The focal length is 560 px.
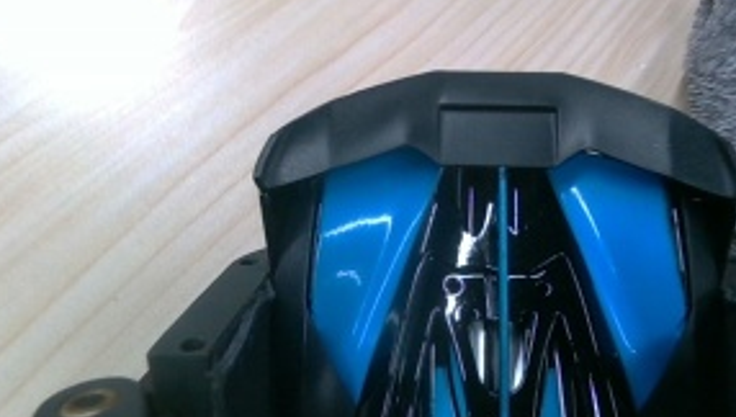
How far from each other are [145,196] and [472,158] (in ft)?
0.421

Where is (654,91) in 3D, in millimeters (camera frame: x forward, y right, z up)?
(194, 104, 43)

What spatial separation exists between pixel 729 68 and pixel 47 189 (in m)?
0.219

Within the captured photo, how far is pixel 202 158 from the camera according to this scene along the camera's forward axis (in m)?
0.182

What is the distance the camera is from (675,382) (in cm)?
6.8

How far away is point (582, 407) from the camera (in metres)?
0.070

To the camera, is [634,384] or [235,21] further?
[235,21]

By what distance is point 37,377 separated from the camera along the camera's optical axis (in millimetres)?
147

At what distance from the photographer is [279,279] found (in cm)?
7.8

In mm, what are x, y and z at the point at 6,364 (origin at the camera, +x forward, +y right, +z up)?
(149, -91, -40)

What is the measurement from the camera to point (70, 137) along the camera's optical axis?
18.7 centimetres

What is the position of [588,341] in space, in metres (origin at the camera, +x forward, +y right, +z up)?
(0.070, 0.029, -0.018)

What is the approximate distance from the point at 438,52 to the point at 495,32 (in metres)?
0.025

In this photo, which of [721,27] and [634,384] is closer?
[634,384]

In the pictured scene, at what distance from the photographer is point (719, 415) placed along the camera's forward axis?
0.070m

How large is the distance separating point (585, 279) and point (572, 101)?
23 mm

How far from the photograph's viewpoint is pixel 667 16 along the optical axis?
21.5 cm

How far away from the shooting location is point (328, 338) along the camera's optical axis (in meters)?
0.074

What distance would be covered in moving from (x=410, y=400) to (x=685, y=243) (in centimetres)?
4.2

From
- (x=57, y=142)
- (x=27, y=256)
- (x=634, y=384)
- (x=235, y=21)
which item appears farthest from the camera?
(x=235, y=21)

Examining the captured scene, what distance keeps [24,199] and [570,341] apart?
16.5 centimetres

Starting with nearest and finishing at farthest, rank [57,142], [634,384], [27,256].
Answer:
[634,384] < [27,256] < [57,142]
